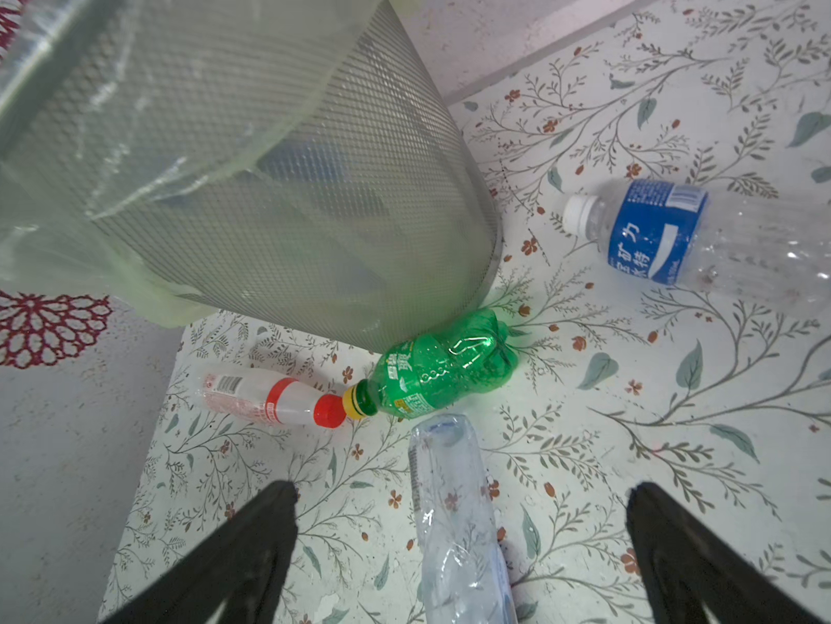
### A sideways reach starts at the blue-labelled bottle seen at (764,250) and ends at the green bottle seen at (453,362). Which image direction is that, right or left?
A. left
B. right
A

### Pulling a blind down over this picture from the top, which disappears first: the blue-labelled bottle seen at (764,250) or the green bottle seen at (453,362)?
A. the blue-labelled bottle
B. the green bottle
A

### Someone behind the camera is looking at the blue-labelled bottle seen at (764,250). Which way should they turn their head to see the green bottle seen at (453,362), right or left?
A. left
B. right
A

